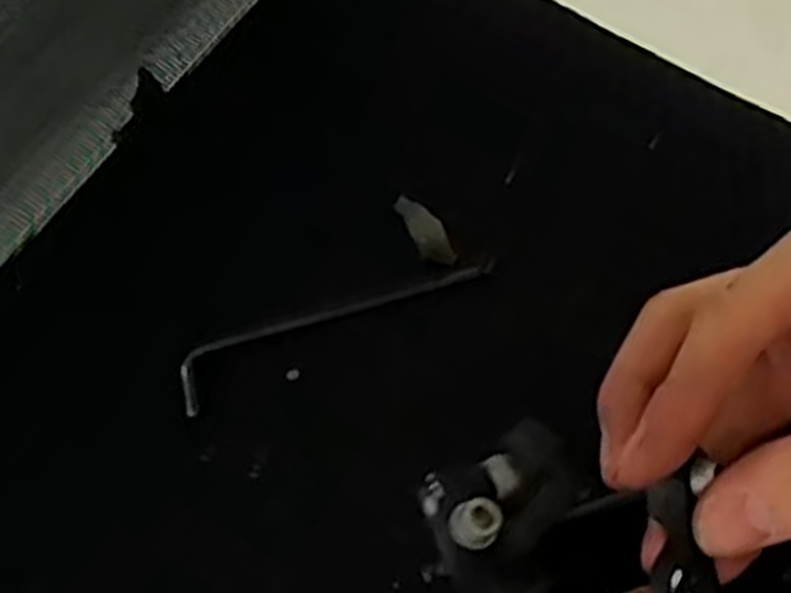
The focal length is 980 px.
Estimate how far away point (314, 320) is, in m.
0.33
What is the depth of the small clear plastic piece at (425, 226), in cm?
33.9
